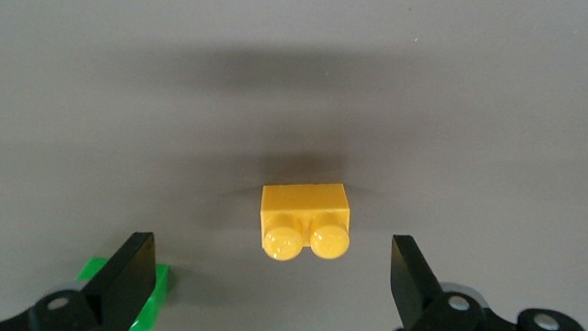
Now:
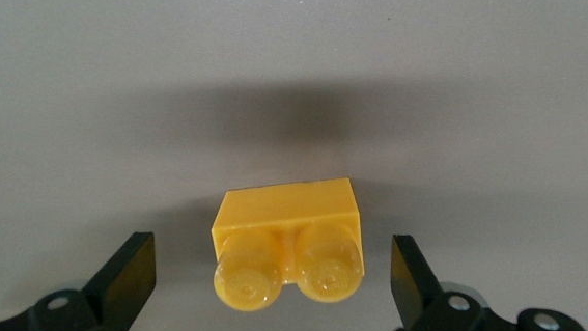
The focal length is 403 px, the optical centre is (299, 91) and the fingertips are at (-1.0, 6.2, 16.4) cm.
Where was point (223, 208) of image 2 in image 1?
[264, 197]
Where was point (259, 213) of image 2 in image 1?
[287, 203]
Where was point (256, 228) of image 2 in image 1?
[285, 213]
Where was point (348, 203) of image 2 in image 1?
[342, 202]
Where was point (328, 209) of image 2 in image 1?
[329, 204]
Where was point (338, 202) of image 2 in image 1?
[335, 200]
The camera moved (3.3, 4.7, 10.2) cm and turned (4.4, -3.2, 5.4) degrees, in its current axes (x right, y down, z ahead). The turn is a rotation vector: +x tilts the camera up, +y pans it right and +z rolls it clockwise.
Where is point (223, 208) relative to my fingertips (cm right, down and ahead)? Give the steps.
Same point in image 1: (264, 197)
Lens distortion: small
Corrected for the turn = (264, 197) rotated by (-4.4, 3.2, -5.4) degrees = (298, 232)
Disparity in x = 298 - 223 = 75 px
Pixels from centre = 298 - 299 = -1 px
Depth = (focal length * move right - pixels from centre * move ahead) / disparity = (403 * 3.3 - (-1) * 10.2) / 75 = (1329.9 - (-10.2)) / 75 = 1340.1 / 75 = 17.9 cm
Right of the camera = (x - centre x) * depth / focal length = (223 - 299) * 17.9 / 403 = -3.4 cm
Down from the camera = (y - centre y) * depth / focal length = (208 - 91) * 17.9 / 403 = 5.2 cm
Offset = (right, down, depth) - fingertips = (-3.4, 5.2, 17.9) - (-1.0, 6.2, 16.4) = (-2.4, -1.0, 1.5) cm
Would closing now pinch that exact spot? no
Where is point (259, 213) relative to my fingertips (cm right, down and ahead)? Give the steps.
Same point in image 1: (287, 203)
Lens distortion: small
Corrected for the turn = (287, 203) rotated by (-4.4, 3.2, -5.4) degrees = (322, 237)
Disparity in x = 322 - 259 = 63 px
Pixels from centre = 322 - 299 = 23 px
Depth = (focal length * move right - pixels from centre * move ahead) / disparity = (403 * 3.3 - 23 * 10.2) / 63 = (1329.9 - 234.6) / 63 = 1095.3 / 63 = 17.4 cm
Right of the camera = (x - centre x) * depth / focal length = (259 - 299) * 17.4 / 403 = -1.7 cm
Down from the camera = (y - centre y) * depth / focal length = (213 - 91) * 17.4 / 403 = 5.3 cm
Offset = (right, down, depth) - fingertips = (-1.7, 5.3, 17.4) - (-1.0, 6.2, 16.4) = (-0.7, -0.9, 1.0) cm
Would closing now pinch that exact spot? maybe
